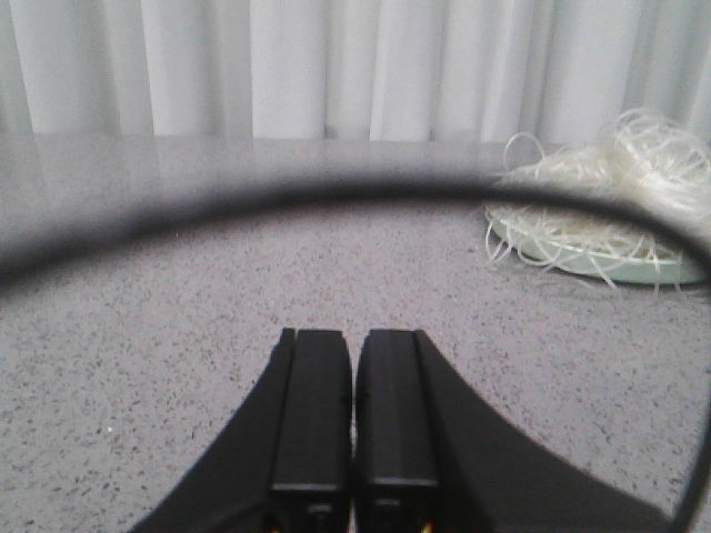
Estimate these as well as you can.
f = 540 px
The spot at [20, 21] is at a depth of 63.0 centimeters.
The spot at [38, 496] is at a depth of 19.1 centimeters.
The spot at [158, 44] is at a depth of 65.6 centimeters.
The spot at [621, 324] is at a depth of 30.1 centimeters.
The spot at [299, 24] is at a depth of 65.2 centimeters.
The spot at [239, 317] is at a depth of 30.2 centimeters.
